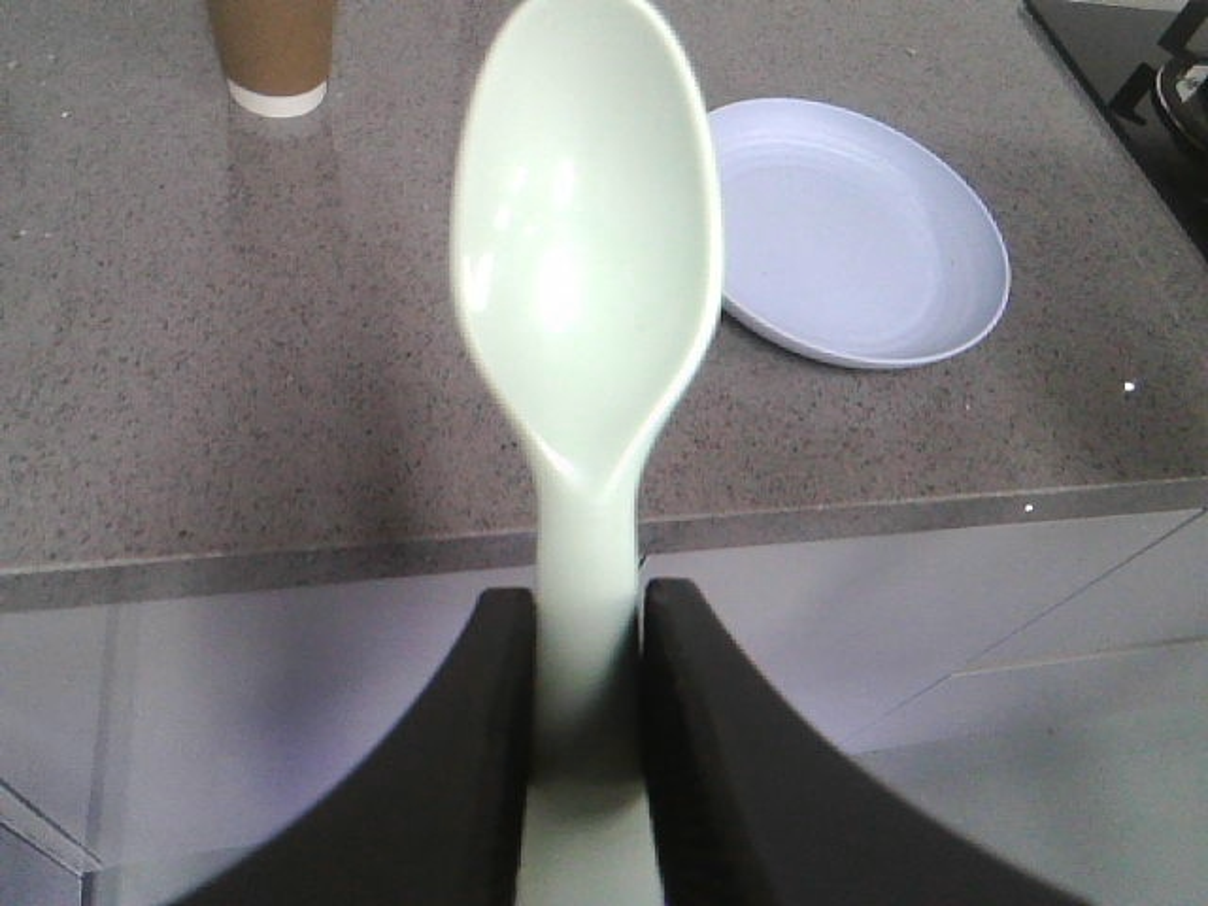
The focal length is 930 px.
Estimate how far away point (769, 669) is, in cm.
76.9
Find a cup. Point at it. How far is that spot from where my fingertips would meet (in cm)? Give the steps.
Where the fingertips would meet: at (587, 645), depth: about 12.0 cm
Cup: at (274, 42), depth: about 52.6 cm
Ahead = object depth - fingertip depth = 52.6 - 12.0 = 40.6 cm
Right of the fingertips: about -17.5 cm
Down from the fingertips: about -23.7 cm
Total distance = sqrt(ahead^2 + right^2 + down^2) = sqrt(40.6^2 + (-17.5)^2 + (-23.7)^2) = 50.2 cm
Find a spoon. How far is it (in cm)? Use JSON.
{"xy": [586, 189], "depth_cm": 13.7}
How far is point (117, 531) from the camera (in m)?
0.41
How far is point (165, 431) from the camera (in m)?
0.44
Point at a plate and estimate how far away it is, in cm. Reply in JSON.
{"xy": [865, 255], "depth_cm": 59.8}
